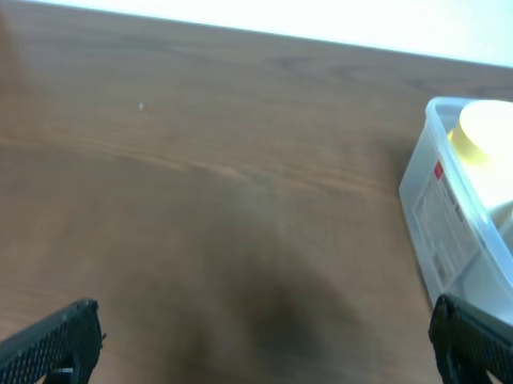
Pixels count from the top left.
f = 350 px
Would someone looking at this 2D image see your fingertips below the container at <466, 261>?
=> yes
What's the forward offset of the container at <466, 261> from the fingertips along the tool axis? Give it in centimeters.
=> ~10.4 cm
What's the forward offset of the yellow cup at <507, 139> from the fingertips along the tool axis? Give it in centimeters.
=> ~18.0 cm
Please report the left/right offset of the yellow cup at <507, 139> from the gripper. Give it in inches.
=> right: 7.2 in
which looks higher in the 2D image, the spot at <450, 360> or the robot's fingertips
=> the robot's fingertips
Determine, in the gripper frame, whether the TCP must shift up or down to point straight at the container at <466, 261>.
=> down
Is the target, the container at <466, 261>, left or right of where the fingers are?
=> right
